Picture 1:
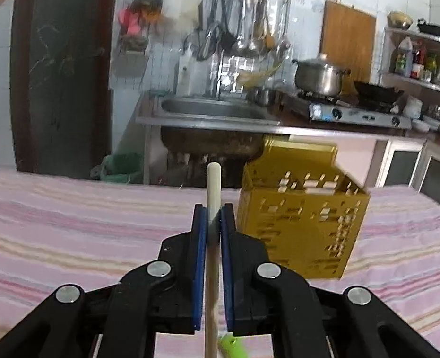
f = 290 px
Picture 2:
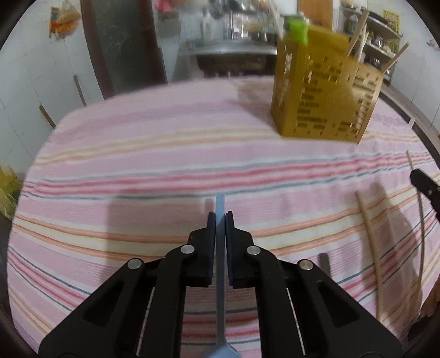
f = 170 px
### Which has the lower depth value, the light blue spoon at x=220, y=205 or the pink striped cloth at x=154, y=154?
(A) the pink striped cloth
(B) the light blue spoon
B

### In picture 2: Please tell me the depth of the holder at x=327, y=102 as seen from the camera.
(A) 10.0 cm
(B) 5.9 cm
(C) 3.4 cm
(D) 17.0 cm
D

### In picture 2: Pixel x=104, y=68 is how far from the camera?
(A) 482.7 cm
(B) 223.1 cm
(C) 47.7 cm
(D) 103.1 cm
D

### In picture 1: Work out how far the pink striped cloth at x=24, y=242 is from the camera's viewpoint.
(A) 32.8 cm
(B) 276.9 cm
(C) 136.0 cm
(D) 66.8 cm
A

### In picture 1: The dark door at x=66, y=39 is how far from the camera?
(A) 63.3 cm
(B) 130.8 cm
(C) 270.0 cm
B

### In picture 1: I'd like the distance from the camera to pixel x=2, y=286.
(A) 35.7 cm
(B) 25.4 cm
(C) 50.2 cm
B

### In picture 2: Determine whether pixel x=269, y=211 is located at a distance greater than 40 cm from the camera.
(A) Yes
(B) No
B

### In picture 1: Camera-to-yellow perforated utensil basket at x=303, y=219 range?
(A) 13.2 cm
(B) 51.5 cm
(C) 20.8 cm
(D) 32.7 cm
D

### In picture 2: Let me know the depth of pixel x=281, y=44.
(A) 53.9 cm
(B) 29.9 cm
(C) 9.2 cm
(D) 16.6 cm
D

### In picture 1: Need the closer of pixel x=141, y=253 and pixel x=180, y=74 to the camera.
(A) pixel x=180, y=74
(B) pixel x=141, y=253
B

